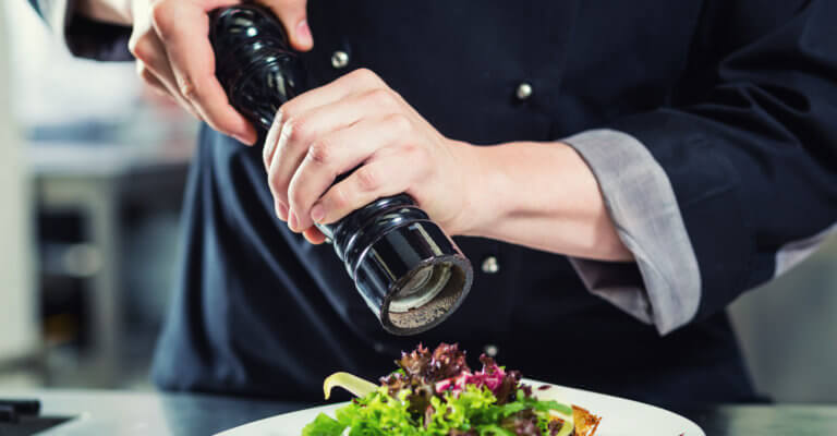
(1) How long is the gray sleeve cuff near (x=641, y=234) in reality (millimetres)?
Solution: Around 140 mm long.
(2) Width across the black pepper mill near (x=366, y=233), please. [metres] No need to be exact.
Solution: My estimate is 0.05 m.
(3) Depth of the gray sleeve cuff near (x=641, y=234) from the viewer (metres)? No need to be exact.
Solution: Approximately 0.88 m.
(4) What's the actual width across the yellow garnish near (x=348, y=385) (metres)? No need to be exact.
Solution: About 0.01 m, judging by the image.
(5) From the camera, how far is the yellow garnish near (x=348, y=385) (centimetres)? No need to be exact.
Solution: Looks like 78 cm.
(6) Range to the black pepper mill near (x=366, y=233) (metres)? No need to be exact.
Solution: The camera is 0.72 m from the black pepper mill near (x=366, y=233).
